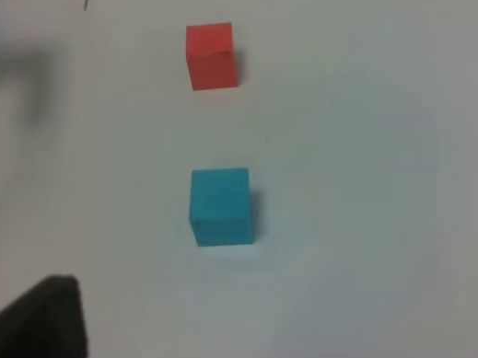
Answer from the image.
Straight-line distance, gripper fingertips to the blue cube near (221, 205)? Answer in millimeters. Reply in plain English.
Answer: Measured at the fingertips, my distance to the blue cube near (221, 205) is 248 millimetres.
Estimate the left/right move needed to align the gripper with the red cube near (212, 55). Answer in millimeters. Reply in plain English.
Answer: To line the gripper up with the red cube near (212, 55), it needs to move 40 millimetres left.
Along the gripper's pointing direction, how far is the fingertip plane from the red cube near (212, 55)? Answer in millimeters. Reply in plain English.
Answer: The fingertips would draw even with the red cube near (212, 55) after a forward move of 352 millimetres.
